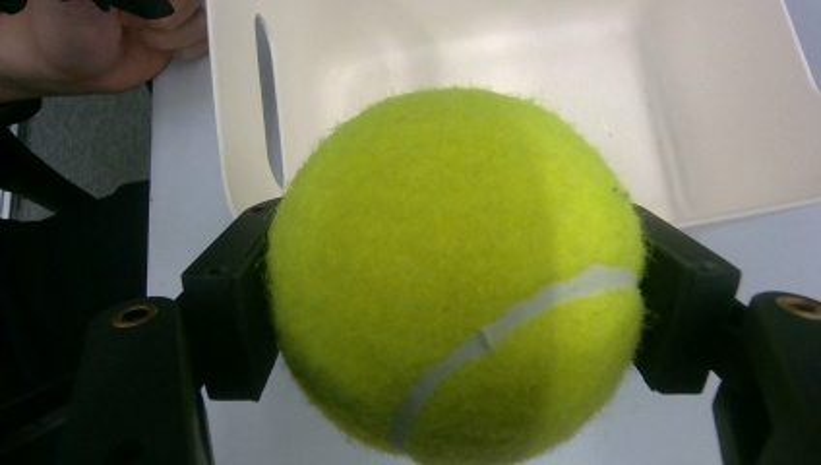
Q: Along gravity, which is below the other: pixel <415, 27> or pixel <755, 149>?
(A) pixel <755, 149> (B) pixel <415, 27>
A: (B)
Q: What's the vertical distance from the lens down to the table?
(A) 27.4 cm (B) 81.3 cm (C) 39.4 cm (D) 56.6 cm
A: (A)
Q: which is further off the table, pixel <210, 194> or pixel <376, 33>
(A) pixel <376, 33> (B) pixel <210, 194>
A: (A)
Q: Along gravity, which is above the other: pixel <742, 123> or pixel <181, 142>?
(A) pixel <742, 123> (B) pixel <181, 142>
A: (A)
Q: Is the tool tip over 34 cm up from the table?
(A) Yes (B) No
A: (B)
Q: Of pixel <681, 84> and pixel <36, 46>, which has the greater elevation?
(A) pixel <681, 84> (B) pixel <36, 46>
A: (B)
